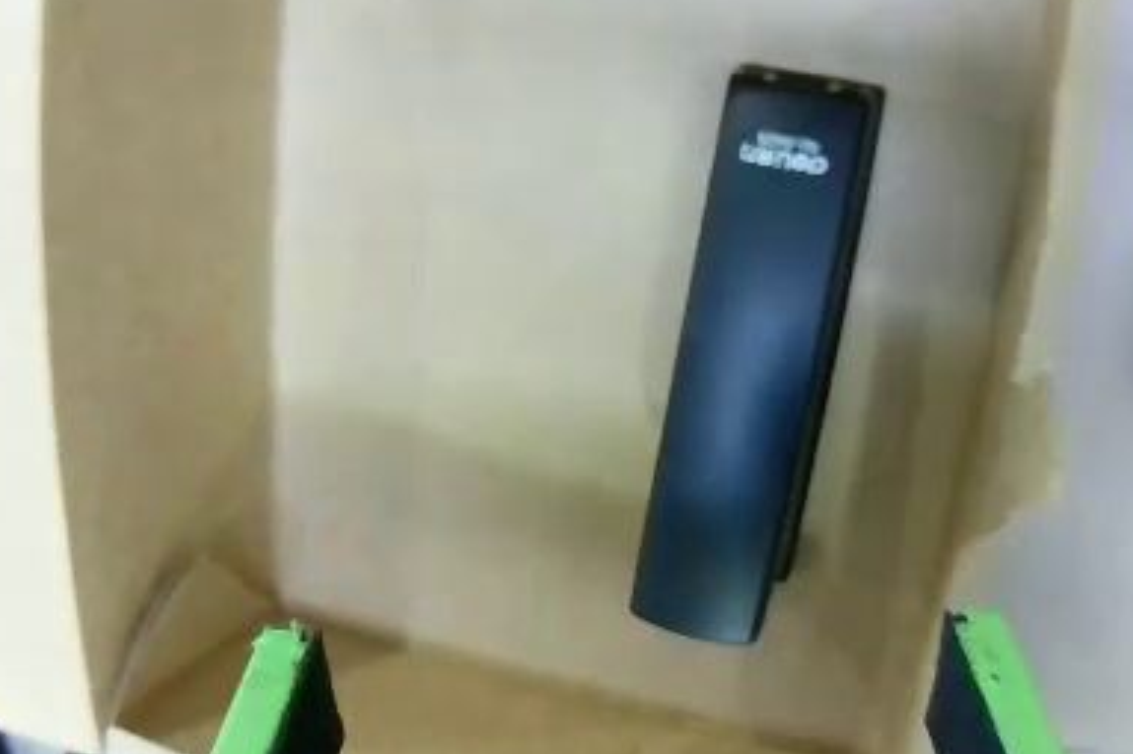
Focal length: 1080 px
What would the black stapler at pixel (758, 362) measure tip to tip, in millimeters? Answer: Around 119 mm
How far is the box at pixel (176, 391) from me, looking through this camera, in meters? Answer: Around 0.248 m
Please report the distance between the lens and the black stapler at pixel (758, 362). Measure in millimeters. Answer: Around 210 mm
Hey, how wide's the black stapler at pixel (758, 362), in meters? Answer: Around 0.031 m
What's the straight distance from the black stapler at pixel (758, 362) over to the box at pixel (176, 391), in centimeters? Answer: Around 13.8 cm
